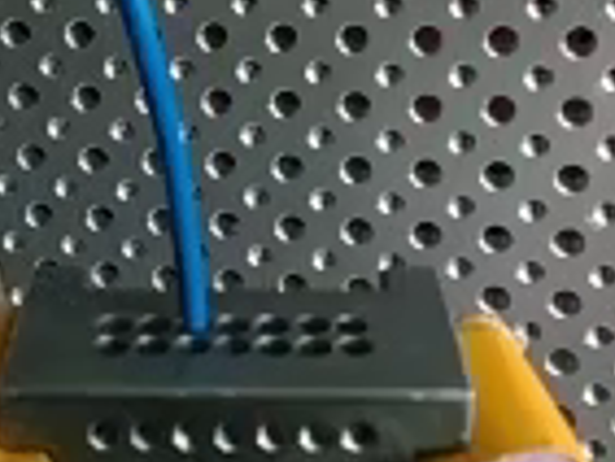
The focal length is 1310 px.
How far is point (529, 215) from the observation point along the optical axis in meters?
0.384

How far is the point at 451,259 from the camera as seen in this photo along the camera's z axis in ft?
1.286

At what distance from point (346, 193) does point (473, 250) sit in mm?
40

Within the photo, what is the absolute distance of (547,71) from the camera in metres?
0.364

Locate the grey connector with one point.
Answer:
(233, 377)

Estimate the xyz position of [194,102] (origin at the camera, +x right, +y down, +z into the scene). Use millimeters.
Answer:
(-33, -38, 381)

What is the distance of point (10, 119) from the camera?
1.290 ft

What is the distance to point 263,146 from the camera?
1.261ft

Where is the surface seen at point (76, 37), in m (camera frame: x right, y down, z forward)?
(-0.068, -0.057, 0.380)

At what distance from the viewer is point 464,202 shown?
0.387 metres

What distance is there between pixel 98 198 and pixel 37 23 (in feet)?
0.190

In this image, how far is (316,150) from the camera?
382 millimetres

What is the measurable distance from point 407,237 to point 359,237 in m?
0.015

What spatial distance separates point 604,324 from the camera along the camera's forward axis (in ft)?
1.292
